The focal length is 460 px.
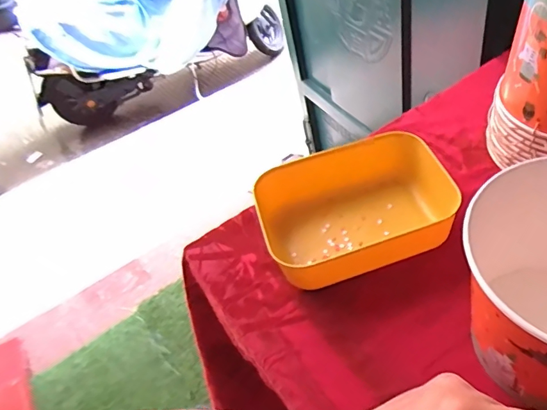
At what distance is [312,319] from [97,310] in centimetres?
136.1

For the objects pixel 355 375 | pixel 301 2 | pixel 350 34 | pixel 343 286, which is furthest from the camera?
pixel 301 2

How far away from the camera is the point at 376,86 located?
4.471ft

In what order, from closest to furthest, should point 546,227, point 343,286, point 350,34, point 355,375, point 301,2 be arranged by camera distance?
1. point 546,227
2. point 355,375
3. point 343,286
4. point 350,34
5. point 301,2

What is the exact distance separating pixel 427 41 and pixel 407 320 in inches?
23.69

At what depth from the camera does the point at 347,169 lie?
508mm

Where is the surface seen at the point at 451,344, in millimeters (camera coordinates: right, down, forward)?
(158, 124, 388)

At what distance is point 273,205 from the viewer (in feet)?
1.671

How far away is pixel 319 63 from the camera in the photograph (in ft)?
4.427

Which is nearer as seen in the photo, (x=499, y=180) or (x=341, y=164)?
(x=499, y=180)

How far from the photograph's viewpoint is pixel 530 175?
0.330 meters

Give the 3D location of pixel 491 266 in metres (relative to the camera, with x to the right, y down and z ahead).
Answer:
(0.180, 0.051, 0.355)

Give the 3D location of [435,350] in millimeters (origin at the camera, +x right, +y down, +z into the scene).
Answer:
(143, 128, 387)

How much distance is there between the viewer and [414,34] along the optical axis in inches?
32.77

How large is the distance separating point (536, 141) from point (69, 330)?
1559 millimetres

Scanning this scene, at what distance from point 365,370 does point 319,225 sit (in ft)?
0.550

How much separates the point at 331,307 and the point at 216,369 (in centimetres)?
26.6

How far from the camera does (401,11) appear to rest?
32.47 inches

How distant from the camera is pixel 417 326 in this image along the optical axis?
0.403 meters

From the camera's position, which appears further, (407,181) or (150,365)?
(150,365)

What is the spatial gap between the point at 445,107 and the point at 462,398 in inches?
18.71

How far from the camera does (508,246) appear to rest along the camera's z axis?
0.347 m
